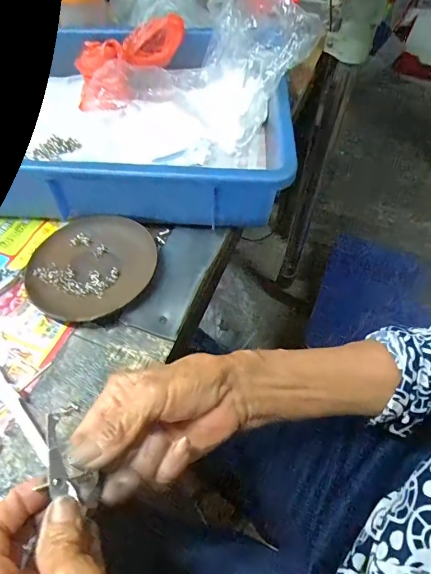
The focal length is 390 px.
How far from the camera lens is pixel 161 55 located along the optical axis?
50.6cm

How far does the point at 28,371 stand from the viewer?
30.8 cm

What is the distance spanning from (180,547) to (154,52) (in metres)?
0.56

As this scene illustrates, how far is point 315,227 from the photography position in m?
1.14

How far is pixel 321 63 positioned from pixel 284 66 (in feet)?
1.28

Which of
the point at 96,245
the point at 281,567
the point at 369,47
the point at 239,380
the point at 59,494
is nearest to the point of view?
the point at 59,494

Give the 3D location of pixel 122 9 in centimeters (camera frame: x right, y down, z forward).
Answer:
(-14.0, -41.6, 58.5)

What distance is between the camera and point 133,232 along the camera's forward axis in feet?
1.24

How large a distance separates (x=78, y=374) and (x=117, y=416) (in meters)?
0.08

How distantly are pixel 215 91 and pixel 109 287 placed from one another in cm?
32.7

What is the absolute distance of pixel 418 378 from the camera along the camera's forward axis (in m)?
0.28

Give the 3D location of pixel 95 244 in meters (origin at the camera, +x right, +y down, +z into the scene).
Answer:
(-0.115, -0.041, 0.377)

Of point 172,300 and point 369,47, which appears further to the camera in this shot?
point 369,47

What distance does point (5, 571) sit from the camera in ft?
0.56

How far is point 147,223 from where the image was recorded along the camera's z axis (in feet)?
1.32

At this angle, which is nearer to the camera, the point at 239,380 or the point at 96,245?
the point at 239,380

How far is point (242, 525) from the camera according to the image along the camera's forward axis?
0.33 meters

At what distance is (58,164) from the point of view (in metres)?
0.33

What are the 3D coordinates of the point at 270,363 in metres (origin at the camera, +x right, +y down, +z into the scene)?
(0.037, 0.051, 0.263)

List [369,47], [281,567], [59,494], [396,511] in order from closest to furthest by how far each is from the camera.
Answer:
[59,494] < [396,511] < [281,567] < [369,47]

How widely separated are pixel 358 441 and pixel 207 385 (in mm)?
185

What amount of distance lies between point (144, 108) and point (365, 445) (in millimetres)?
426

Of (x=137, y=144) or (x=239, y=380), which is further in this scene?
(x=137, y=144)
